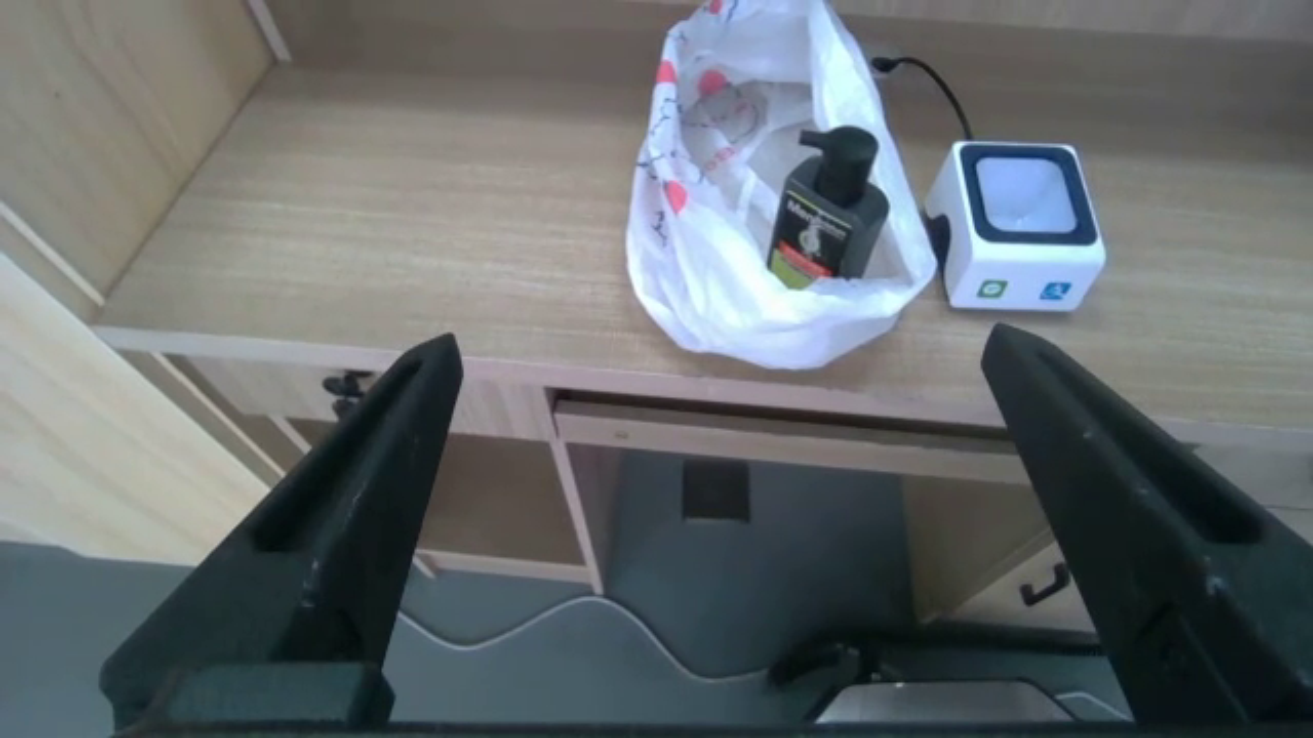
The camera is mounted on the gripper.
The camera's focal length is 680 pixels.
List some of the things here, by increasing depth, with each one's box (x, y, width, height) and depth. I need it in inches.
black pump bottle: [767, 127, 121, 162], 16.5 in
white plastic bag: [628, 0, 308, 369], 23.7 in

